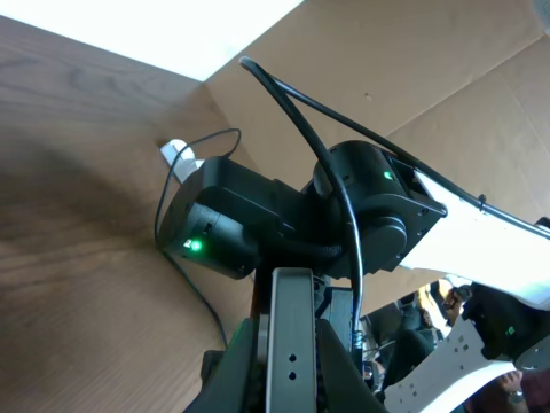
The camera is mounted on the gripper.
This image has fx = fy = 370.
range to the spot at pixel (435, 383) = 42.2 centimetres
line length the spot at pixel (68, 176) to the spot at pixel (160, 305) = 19.2 centimetres
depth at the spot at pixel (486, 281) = 29.1 centimetres
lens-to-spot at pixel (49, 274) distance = 36.6 centimetres
